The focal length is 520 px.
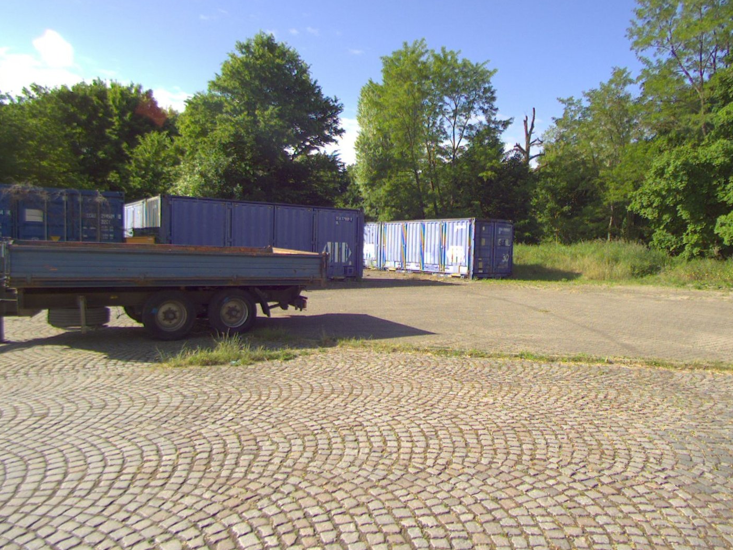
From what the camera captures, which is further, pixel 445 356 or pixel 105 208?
pixel 105 208

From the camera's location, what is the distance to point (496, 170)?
39194mm

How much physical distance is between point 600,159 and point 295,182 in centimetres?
2497

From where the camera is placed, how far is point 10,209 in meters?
13.1

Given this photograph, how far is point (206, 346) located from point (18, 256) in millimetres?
2621

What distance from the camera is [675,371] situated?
643 centimetres

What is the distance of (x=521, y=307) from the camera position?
12290 mm

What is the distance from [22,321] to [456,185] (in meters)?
35.3

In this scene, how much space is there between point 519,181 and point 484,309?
27.7 metres

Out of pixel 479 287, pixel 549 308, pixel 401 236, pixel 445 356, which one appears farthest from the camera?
pixel 401 236

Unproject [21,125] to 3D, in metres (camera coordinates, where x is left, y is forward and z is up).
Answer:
(22.85, 35.20, 9.54)

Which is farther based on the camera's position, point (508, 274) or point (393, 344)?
point (508, 274)

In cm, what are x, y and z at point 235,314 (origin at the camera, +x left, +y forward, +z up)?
(218, 873, -63)

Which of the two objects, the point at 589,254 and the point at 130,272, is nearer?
the point at 130,272

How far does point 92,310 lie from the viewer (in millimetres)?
7639

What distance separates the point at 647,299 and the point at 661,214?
18042mm

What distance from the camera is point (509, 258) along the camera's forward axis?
2375 centimetres

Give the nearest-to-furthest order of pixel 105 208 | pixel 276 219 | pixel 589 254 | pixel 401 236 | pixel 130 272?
pixel 130 272
pixel 105 208
pixel 276 219
pixel 589 254
pixel 401 236

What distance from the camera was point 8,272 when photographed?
22.5 ft

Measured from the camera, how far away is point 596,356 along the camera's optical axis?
727cm

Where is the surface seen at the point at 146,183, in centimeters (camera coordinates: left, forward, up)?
(1445, 3464, 578)

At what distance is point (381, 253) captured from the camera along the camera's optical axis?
28167 millimetres

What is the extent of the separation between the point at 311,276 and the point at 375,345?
6.85 ft
